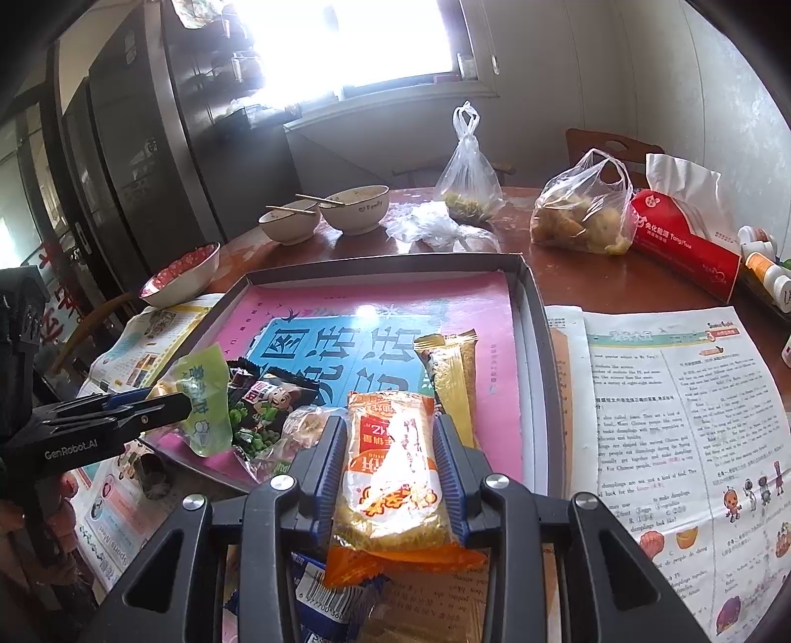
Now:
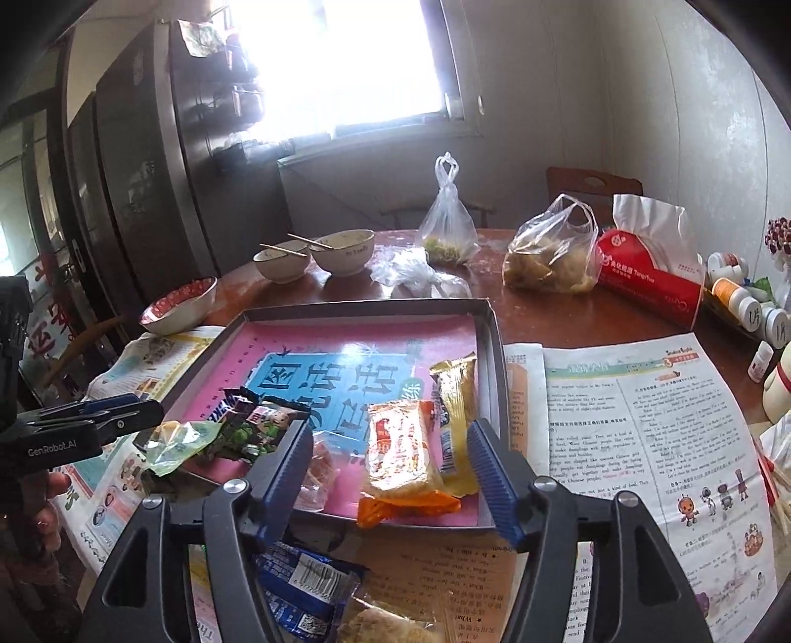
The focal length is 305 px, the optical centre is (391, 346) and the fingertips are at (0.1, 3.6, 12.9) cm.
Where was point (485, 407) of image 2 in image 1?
[524, 378]
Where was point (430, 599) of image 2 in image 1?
[461, 612]
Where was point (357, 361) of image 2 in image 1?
[373, 324]
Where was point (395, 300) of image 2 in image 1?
[415, 255]
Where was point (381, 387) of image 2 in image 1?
[402, 354]
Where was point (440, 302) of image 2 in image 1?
[467, 257]
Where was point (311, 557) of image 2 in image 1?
[319, 567]
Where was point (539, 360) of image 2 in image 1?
[580, 325]
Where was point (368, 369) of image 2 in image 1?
[386, 333]
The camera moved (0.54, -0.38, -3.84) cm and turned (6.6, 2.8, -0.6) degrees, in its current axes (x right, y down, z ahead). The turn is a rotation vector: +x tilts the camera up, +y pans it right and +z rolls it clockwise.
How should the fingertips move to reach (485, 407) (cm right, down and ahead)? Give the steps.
Same point in image 1: (524, 378)
Lens distortion: too large to triangulate
Estimated depth ≈ 21.7 cm
Right of the camera ≈ 7.0 cm
Down from the camera ≈ 4.6 cm
From the fingertips = (right, down, depth) - fingertips = (7.0, 4.6, 21.7) - (0.1, 3.6, 12.9) = (6.9, 1.0, 8.8) cm
Would the fingertips close on that exact spot? no
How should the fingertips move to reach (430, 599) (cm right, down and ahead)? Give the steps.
Same point in image 1: (461, 612)
Lens distortion: too large to triangulate
Estimated depth ≈ 12.5 cm
Right of the camera ≈ 2.1 cm
Down from the camera ≈ 14.1 cm
From the fingertips = (right, down, depth) - fingertips = (2.1, 14.1, 12.5) - (0.1, 3.6, 12.9) = (2.0, 10.5, -0.4) cm
Would the fingertips close on that exact spot? no
